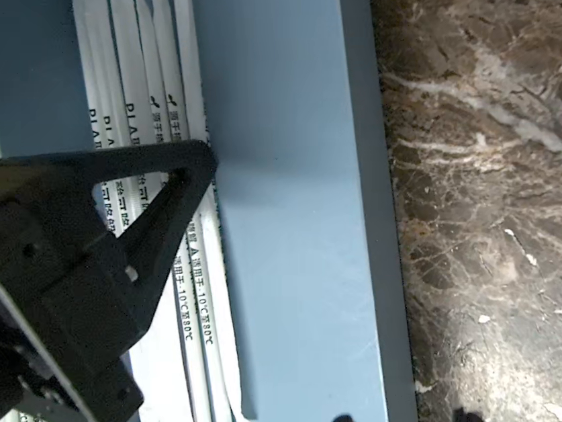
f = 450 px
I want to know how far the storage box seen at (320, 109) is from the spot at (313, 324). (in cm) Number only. 9.0
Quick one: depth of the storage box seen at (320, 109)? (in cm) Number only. 18.9
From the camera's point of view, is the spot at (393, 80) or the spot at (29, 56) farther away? spot at (29, 56)
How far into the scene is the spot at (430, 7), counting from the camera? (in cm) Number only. 15.7
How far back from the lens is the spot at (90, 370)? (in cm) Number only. 14.8
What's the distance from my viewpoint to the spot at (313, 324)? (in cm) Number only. 21.1
